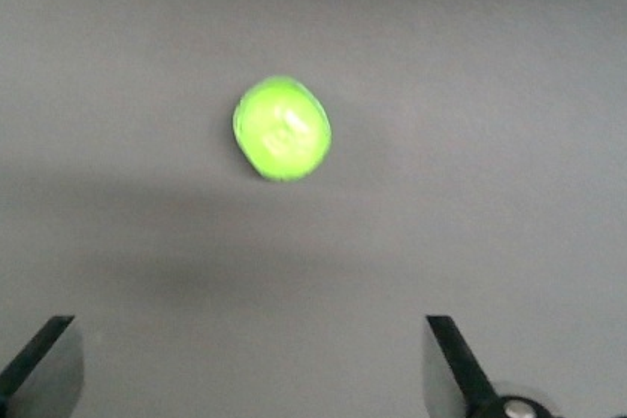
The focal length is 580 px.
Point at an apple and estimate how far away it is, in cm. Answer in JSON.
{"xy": [281, 130], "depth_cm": 38.6}
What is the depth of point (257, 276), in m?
0.470
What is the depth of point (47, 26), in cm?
45.2
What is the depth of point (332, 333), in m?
0.474
